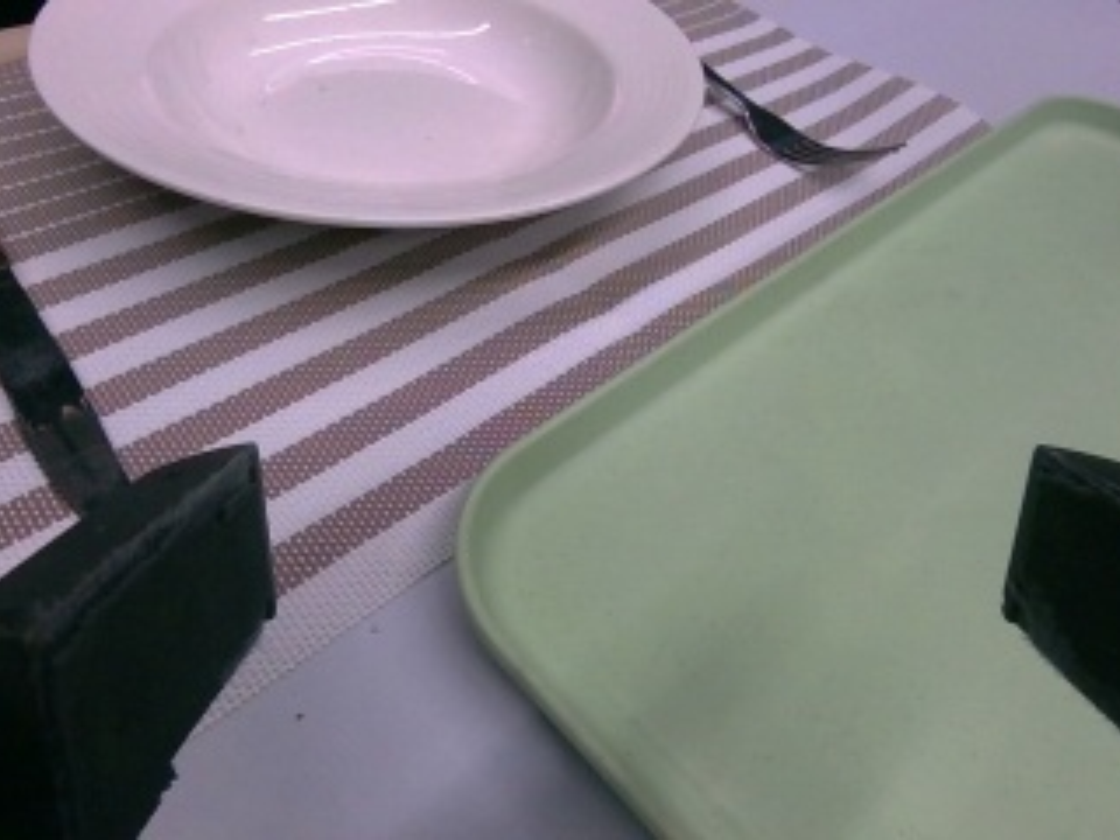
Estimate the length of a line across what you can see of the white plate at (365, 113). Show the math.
Physical span: about 18.1 cm
Opposite edges: (57, 113), (694, 113)
Apparent span = 694 - 57 = 637 px
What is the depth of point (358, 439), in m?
0.188
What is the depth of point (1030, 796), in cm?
14.9
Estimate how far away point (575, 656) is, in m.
0.156
